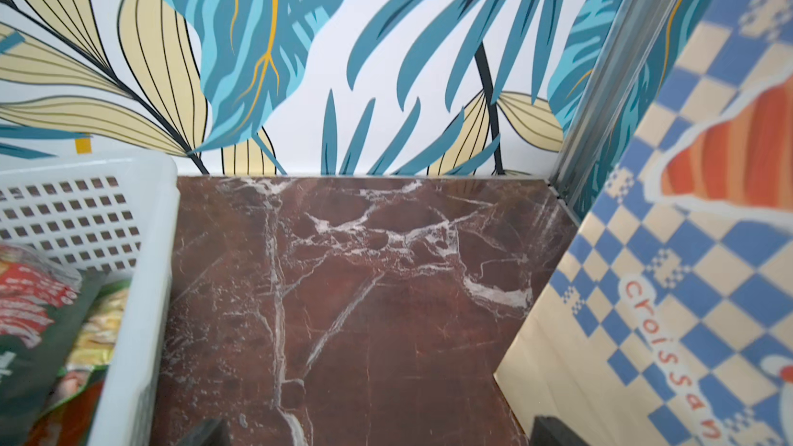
Input: To line up the gripper with the green packet near 6,303, which way, left or right, should the gripper be moved in the camera's view?
Output: Left.
Input: Which vertical rule-of-thirds line is the white basket near 93,211 nearer to: right or left?
Output: Left.
